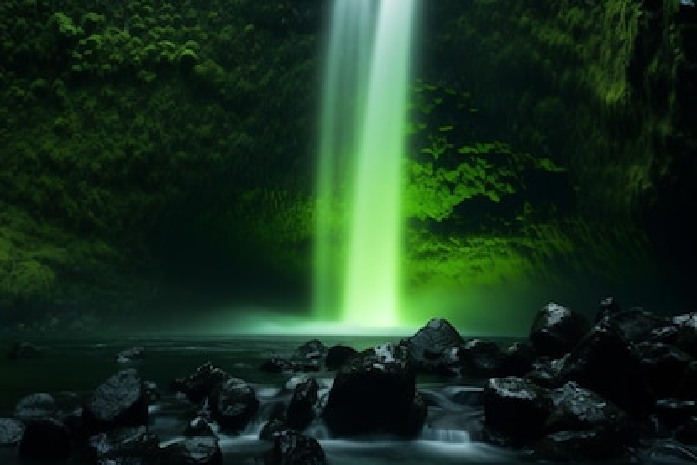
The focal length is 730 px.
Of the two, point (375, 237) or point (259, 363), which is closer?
point (259, 363)

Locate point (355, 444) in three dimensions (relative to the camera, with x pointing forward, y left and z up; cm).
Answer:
(737, -7, -215)

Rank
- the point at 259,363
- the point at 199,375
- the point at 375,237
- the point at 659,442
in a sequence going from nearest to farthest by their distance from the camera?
the point at 659,442 → the point at 199,375 → the point at 259,363 → the point at 375,237

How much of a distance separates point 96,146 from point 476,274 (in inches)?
522

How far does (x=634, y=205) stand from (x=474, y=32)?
23.7ft

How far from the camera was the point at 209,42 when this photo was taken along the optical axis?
82.1 feet

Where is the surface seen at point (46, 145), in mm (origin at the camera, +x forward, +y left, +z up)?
(23816, 10074, 2910)

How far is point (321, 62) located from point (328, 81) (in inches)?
27.2

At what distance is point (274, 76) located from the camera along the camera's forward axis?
2413cm

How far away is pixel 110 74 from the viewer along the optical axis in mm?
24768

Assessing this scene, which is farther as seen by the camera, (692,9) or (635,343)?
(692,9)

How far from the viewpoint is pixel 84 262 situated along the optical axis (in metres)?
22.5

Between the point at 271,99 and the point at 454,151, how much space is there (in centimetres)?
635

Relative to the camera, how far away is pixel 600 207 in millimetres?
18506

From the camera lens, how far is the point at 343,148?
23315mm

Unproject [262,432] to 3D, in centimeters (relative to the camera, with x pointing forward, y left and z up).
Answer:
(745, 88, -206)

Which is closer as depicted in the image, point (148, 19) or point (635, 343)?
point (635, 343)

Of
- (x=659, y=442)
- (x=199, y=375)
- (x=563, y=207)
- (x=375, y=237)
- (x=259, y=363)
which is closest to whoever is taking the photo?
(x=659, y=442)

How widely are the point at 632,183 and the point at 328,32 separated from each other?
1118 centimetres

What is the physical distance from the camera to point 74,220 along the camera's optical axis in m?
23.3

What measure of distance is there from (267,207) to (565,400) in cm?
1806

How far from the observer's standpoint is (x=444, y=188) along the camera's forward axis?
74.9 ft

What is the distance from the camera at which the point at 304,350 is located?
45.5ft
